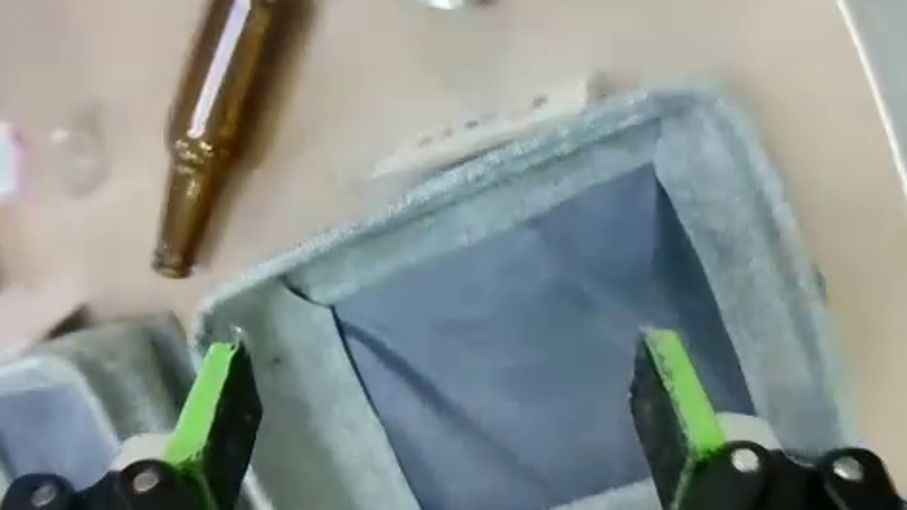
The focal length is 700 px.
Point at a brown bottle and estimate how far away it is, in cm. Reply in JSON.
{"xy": [253, 0], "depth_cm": 36.5}
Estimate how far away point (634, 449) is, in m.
0.35
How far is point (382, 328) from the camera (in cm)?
38.9
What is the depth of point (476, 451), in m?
0.38
